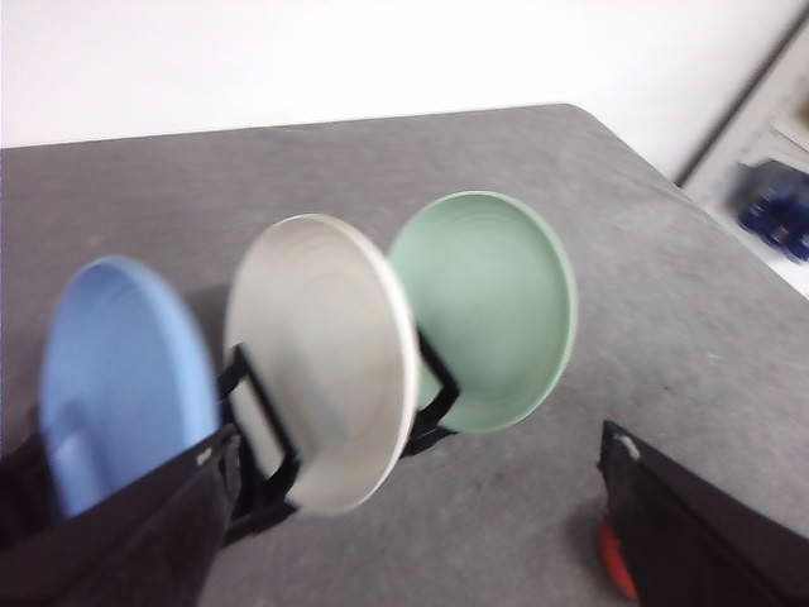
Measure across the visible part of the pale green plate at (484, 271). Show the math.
Real size ~ 19.1 cm
Opposite edges: (459, 193), (527, 413)
Size in the image = sqrt((527 - 459)**2 + (413 - 193)**2) = 230 px
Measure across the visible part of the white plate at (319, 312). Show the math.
Real size ~ 19.9 cm
Opposite edges: (272, 227), (383, 479)
Size in the image = sqrt((383 - 272)**2 + (479 - 227)**2) = 275 px
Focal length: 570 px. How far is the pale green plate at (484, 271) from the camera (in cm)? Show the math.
Distance = focal length * real size / size in the image = 570 * 19.1 / 230 = 47.3 cm
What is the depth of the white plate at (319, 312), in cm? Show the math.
Distance = focal length * real size / size in the image = 570 * 19.9 / 275 = 41.2 cm
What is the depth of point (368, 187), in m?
0.726
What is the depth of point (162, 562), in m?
0.094
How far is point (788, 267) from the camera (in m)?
1.599
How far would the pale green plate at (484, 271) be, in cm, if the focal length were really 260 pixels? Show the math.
Distance = focal length * real size / size in the image = 260 * 19.1 / 230 = 21.6 cm
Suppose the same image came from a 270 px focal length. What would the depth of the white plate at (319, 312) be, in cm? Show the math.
Distance = focal length * real size / size in the image = 270 * 19.9 / 275 = 19.5 cm
